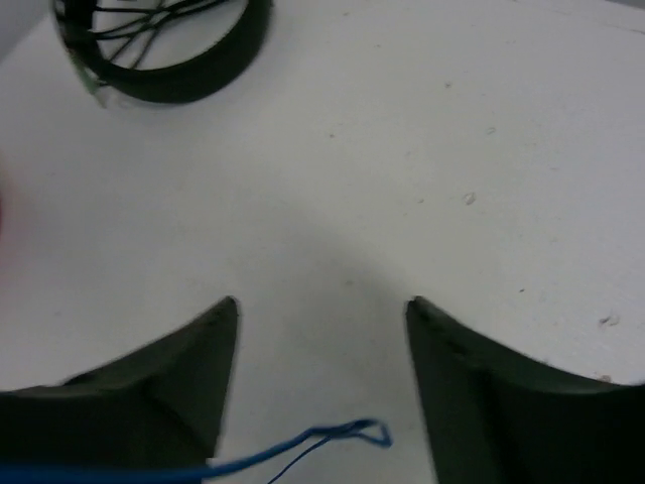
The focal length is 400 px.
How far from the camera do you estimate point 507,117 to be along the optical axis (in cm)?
23.4

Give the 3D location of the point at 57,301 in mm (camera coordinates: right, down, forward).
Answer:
(-187, 40, 272)

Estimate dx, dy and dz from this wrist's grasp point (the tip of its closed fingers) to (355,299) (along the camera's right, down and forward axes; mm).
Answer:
(17, 7, 69)

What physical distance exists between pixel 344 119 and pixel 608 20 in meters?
0.171

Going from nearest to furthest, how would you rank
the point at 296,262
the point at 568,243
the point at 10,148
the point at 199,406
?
1. the point at 199,406
2. the point at 568,243
3. the point at 296,262
4. the point at 10,148

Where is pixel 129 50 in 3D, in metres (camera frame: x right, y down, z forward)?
(-0.174, -0.170, 0.344)

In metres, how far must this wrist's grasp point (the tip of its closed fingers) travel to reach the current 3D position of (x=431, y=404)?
0.052

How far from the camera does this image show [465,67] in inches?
10.00

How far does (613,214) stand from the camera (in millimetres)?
199

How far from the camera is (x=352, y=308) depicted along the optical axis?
0.712ft

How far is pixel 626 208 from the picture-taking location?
0.199 m

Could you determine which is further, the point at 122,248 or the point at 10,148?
the point at 10,148

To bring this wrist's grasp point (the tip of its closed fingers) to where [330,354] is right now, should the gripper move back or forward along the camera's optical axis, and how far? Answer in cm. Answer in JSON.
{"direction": "forward", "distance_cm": 6.2}

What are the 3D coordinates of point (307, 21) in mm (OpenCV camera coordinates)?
(-15, -173, 306)

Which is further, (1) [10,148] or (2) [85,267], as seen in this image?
(1) [10,148]

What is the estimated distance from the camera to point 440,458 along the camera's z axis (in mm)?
108

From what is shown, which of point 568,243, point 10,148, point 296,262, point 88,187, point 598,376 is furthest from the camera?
point 10,148

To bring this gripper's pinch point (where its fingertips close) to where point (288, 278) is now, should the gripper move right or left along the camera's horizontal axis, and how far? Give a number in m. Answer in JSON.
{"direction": "left", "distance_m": 0.021}

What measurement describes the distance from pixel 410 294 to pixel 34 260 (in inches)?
10.78

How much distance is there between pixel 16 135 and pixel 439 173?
0.367 meters

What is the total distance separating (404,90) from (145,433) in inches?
9.71

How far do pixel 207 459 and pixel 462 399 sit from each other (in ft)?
0.230

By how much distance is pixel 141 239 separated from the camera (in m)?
0.272

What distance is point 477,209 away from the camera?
21.8 centimetres

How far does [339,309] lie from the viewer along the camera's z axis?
8.60 inches

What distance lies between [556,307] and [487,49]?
0.555ft

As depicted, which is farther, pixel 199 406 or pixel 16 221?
pixel 16 221
